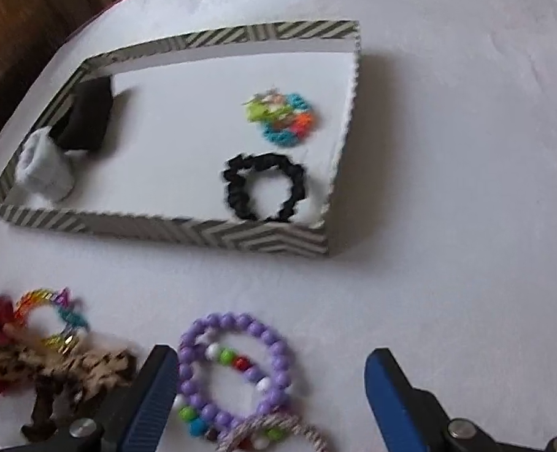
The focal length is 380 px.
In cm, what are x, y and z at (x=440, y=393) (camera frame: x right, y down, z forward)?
(8.5, 8.6, 16.9)

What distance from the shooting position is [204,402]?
186mm

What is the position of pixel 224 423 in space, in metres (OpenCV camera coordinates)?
(-0.028, 0.103, 0.177)

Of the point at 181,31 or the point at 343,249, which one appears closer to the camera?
the point at 343,249

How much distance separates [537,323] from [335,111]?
8.41 inches

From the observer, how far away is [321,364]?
0.627 ft

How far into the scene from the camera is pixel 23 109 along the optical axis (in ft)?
1.450

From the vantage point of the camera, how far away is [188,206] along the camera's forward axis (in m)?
0.268

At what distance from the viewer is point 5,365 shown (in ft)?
0.619

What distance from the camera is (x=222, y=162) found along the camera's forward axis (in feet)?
0.935

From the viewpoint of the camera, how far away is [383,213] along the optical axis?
0.765 ft

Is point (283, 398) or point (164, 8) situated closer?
point (283, 398)

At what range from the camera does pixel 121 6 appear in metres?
0.442

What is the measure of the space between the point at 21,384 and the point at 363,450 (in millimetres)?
245

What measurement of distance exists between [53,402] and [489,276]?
288 mm

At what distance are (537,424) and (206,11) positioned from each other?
19.41 inches

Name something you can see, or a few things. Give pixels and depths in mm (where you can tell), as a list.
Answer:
- purple bead bracelet (234, 364)
- leopard scrunchie (64, 369): 195 mm
- rainbow bracelet (52, 313)
- tray (164, 224): 228 mm

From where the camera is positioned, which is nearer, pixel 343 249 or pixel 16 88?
pixel 343 249
